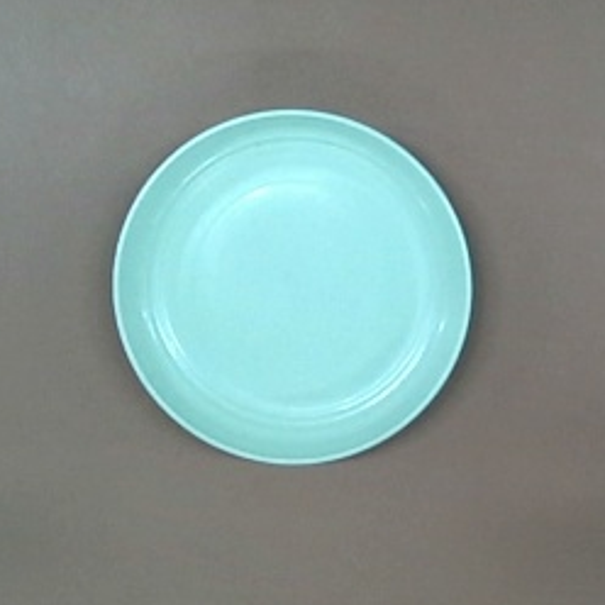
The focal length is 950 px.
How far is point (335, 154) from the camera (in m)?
0.54
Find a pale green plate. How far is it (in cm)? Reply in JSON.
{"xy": [291, 284], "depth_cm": 54.5}
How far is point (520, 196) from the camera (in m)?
0.55
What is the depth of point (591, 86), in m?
0.55
